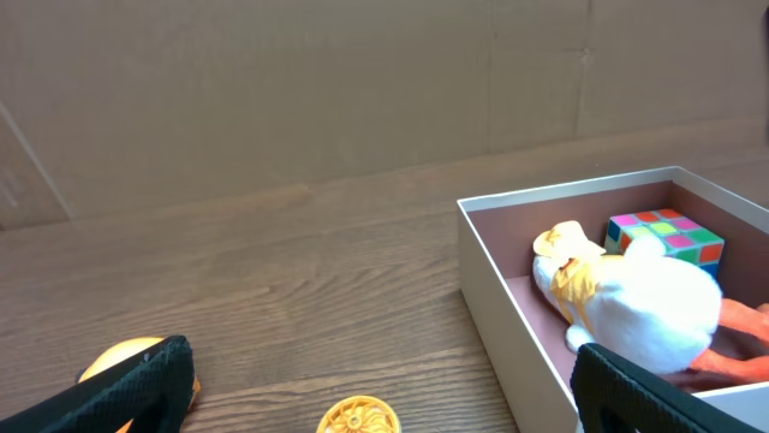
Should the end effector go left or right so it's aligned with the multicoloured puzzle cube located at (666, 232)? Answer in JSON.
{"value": "right"}
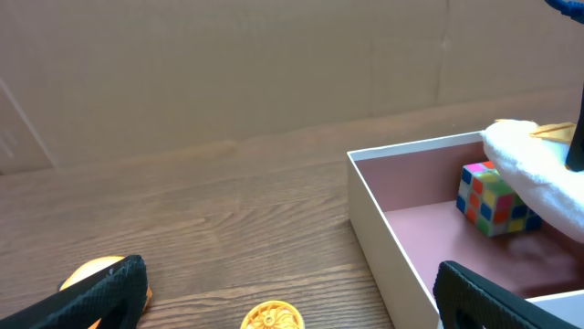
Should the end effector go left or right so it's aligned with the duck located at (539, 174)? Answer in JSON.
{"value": "right"}
